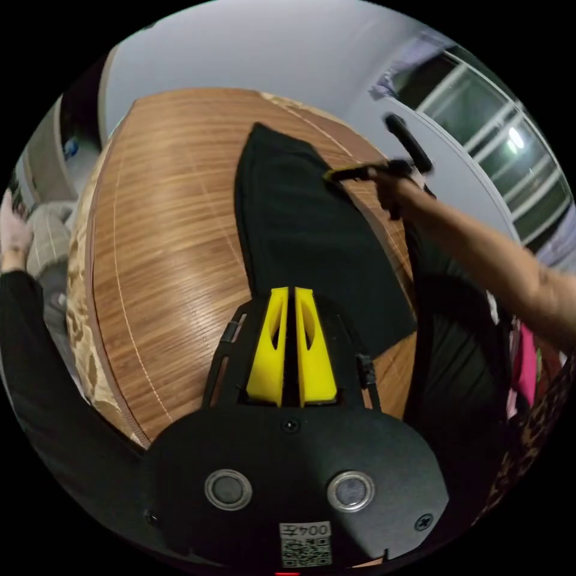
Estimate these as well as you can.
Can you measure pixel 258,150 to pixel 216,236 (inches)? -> 12.5 inches.
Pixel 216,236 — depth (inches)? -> 10.0 inches.
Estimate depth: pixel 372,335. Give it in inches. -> 11.9 inches.
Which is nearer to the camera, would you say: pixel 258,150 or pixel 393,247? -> Pixel 258,150.
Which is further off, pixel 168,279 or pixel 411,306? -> Pixel 411,306.
